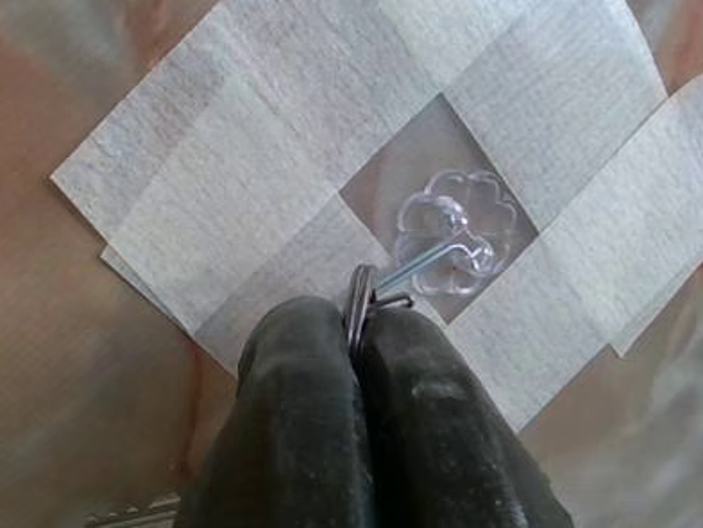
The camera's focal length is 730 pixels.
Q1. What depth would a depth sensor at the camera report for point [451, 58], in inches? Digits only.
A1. 4.8

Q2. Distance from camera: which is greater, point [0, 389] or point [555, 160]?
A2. point [555, 160]

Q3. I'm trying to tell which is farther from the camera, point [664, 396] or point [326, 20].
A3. point [664, 396]

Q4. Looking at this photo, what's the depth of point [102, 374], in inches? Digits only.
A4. 4.6

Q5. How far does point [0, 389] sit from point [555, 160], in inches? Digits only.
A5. 4.1

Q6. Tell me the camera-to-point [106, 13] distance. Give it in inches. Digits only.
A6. 4.0

